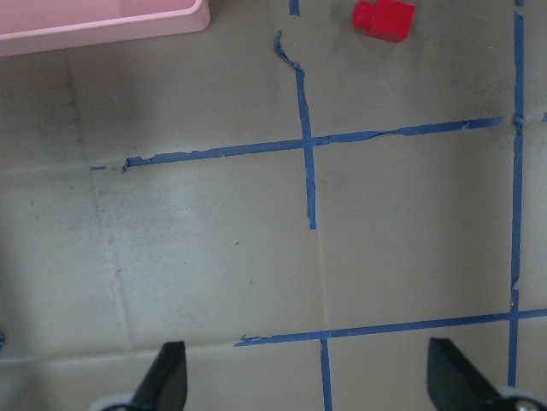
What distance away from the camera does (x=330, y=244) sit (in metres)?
0.475

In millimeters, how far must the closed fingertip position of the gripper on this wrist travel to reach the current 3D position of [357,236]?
325

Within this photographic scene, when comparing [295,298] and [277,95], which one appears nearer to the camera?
[277,95]

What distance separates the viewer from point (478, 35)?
425mm

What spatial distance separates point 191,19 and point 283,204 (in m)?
0.216

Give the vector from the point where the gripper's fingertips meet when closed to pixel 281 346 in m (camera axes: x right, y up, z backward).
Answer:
(-0.004, -0.121, -0.344)

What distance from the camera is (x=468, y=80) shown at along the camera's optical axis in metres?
0.435

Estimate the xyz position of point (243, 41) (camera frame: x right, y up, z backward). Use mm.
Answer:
(-35, 176, -427)

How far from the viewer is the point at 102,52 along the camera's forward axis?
43.0cm

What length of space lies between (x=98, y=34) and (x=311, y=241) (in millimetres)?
306

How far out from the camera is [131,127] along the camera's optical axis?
44.7 cm

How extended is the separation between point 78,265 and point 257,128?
0.895 feet

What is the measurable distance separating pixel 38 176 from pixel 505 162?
0.539 m

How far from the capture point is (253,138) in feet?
1.474

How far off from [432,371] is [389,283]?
0.356 metres

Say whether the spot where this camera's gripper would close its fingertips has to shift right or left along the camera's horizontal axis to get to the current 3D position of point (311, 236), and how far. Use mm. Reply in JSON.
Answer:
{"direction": "right", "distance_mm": 31}

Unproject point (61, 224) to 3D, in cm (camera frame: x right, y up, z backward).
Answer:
(-25.3, -2.3, -47.2)

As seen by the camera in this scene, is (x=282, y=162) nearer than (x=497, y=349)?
Yes

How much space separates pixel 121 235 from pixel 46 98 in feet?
0.566

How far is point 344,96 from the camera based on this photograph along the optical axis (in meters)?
0.439

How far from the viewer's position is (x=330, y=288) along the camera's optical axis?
0.487 meters

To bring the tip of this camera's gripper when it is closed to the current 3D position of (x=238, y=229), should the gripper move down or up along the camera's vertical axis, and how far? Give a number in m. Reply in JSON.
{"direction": "up", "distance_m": 0.030}

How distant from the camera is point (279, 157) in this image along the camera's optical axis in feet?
1.488

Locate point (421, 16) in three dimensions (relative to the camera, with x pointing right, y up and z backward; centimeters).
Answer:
(15.6, 20.1, -42.2)

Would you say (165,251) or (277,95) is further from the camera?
(165,251)
